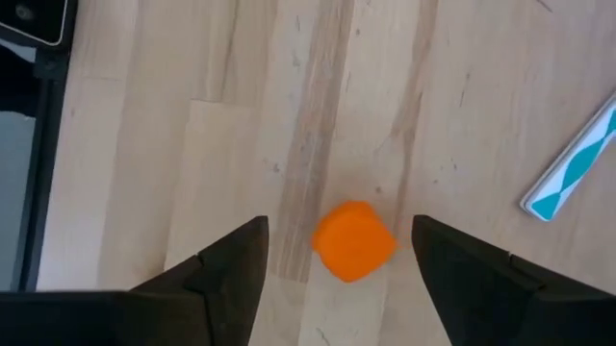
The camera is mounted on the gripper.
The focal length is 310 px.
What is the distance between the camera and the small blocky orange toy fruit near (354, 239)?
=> 15.4 cm
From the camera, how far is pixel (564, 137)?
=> 17.0 cm
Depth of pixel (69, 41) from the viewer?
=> 20.4 cm
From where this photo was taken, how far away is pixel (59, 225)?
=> 21.2 cm
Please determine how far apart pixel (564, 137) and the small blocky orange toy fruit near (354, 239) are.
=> 13.1 cm
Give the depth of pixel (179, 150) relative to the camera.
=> 20.0 cm
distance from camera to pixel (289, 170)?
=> 19.1 cm
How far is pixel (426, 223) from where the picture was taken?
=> 9.6 cm
